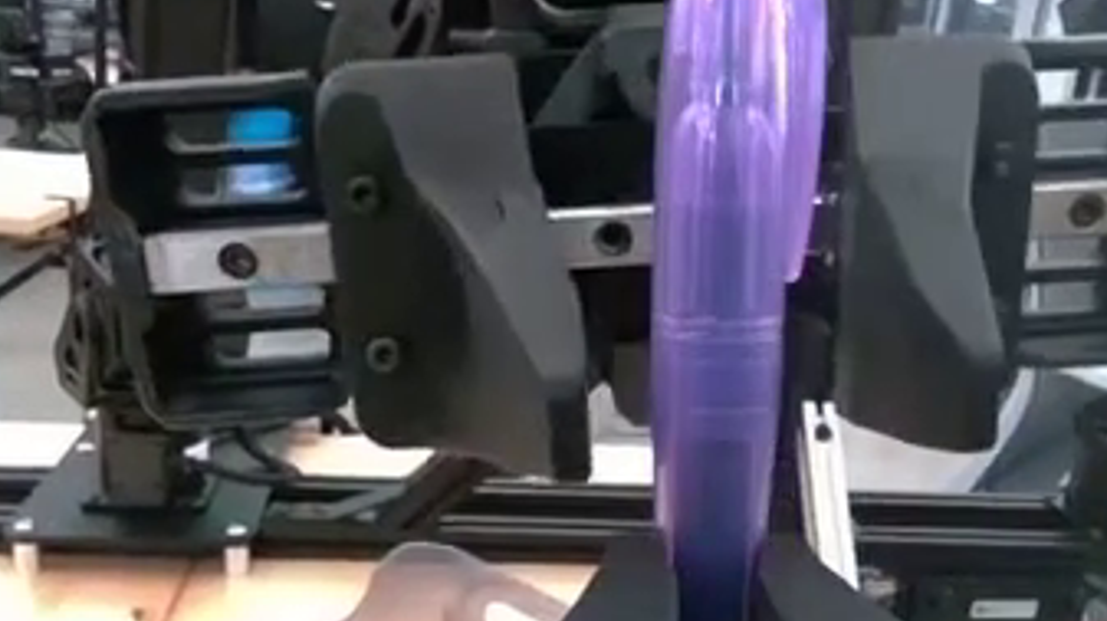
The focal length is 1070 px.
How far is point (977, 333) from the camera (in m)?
0.112
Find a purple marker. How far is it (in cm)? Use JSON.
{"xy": [737, 126], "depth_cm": 9.3}
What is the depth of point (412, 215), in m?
0.155
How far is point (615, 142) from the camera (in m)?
0.181
